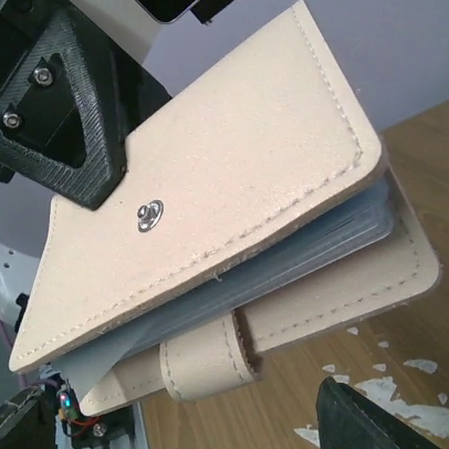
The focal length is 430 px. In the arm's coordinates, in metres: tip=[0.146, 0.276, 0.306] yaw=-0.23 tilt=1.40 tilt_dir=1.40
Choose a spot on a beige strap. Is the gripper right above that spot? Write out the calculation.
Beige strap: at (205, 364)
Where the gripper would land: below the image
Gap right in the image: about 0.007 m
Gap up in the image: about 0.007 m
Image right, in the arm's axes = (cos(yaw), sin(yaw)) = (cos(-0.23), sin(-0.23)) = (0.974, -0.228)
Image up, in the arm's axes = (-sin(yaw), cos(yaw)) = (0.228, 0.974)
Move = gap right * image right + gap up * image up = 0.007 * (0.974, -0.228) + 0.007 * (0.228, 0.974) = (0.008, 0.005) m
Target = tip + move = (0.146, 0.276) + (0.008, 0.005) = (0.154, 0.281) m
Length of the move = sqrt(0.008^2 + 0.005^2) = 0.009 m
Lined up (within 0.02 m)? 0.009 < 0.02, so yes
